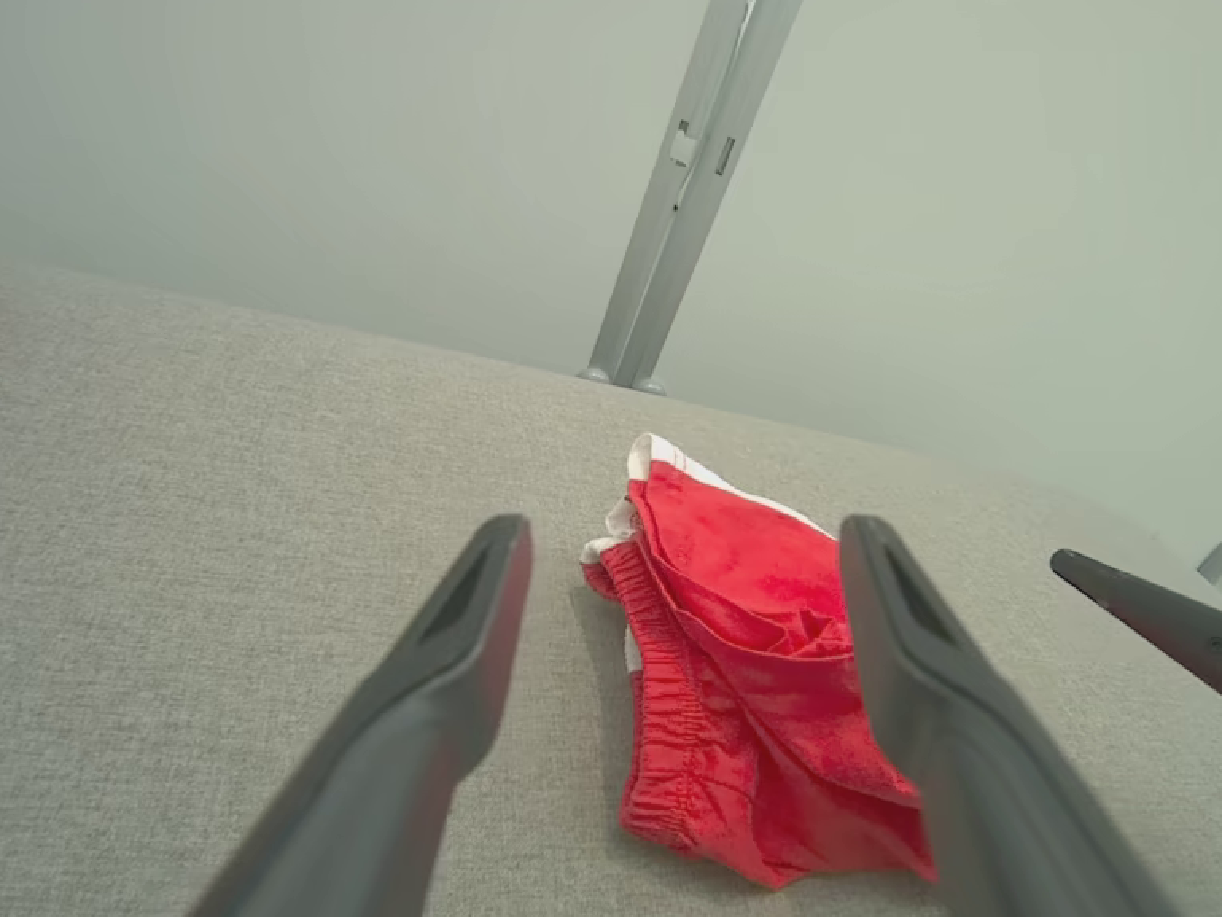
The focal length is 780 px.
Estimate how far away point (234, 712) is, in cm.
23.6
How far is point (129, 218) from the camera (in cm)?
64.9
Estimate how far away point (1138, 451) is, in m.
1.038
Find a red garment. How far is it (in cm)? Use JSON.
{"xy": [767, 790], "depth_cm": 24.9}
